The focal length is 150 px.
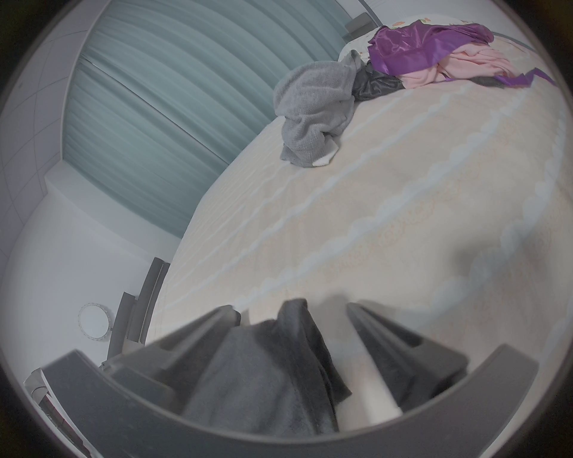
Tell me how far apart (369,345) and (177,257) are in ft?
2.985

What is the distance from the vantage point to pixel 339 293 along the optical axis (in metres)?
0.107

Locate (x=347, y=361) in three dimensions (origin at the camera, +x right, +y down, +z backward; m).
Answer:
(0.040, 0.086, -0.078)

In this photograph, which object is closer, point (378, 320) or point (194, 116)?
point (378, 320)

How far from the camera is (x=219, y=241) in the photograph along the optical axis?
0.339m

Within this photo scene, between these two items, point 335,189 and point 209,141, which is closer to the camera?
point 335,189

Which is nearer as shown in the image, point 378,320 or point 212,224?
point 378,320

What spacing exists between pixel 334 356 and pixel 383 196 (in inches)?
5.15

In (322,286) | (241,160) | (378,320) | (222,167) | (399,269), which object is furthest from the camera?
(222,167)

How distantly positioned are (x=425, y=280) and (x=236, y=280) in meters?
0.213

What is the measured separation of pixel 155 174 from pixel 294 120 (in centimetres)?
195.7

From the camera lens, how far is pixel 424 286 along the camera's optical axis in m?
0.070

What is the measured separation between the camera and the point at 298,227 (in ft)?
0.580

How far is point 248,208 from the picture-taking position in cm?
31.5

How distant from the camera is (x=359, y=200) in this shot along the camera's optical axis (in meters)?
0.135

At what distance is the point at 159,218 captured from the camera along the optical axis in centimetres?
185.5

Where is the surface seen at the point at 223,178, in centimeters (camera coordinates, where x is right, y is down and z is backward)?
(-41.2, -33.5, -94.8)

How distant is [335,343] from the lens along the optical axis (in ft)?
0.292

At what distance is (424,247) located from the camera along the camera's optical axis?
0.080 metres

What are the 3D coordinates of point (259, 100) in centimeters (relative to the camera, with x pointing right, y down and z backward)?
(-21.2, -104.5, -101.6)

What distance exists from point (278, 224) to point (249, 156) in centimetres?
61.5

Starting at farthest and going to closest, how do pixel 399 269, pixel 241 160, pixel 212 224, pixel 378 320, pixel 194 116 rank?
pixel 194 116, pixel 241 160, pixel 212 224, pixel 399 269, pixel 378 320

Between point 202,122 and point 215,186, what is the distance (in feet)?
2.215
